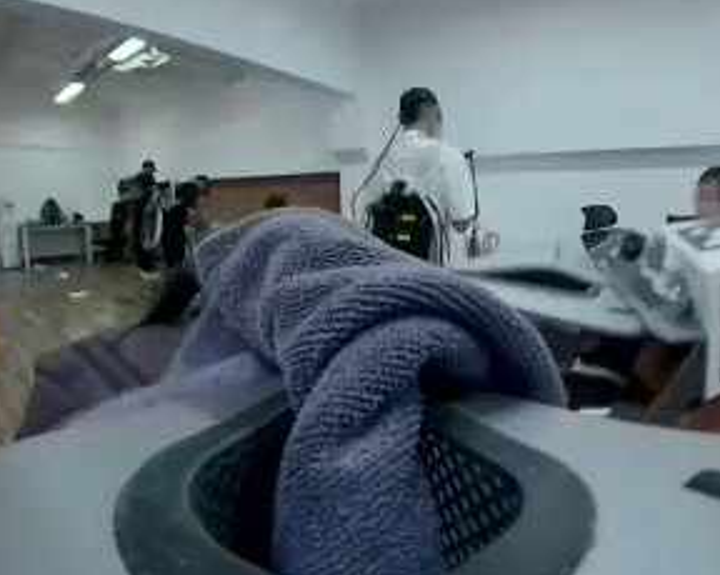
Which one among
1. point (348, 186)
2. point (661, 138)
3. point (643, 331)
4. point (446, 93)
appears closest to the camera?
point (643, 331)

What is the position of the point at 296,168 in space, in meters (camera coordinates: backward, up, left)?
(-3.968, 1.291, 0.706)

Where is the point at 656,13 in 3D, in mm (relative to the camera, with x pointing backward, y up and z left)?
(-1950, 1906, -2327)

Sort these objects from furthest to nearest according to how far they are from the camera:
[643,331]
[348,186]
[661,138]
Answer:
1. [348,186]
2. [661,138]
3. [643,331]

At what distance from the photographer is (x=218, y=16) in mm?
1880

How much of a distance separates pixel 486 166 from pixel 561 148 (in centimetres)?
64.4

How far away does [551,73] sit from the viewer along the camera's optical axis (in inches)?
98.67

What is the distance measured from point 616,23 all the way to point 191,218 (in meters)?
4.438

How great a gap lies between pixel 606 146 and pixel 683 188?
708 millimetres

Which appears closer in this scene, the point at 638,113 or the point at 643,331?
the point at 643,331

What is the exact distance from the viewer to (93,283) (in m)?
4.356

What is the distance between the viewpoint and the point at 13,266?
180.43 inches

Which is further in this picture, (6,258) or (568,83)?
(6,258)

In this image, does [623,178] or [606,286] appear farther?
[623,178]

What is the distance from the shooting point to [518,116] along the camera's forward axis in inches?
107.92

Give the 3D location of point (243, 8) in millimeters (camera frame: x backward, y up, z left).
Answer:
(-2011, 1844, 794)

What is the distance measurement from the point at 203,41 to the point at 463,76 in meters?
2.144

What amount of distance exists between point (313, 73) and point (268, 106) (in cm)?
143.9

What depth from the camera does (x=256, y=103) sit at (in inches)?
156.84

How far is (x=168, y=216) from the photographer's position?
3.614m

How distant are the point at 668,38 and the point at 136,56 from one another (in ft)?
16.245

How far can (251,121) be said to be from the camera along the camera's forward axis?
409.0 centimetres

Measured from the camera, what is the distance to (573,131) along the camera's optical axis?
8.488ft
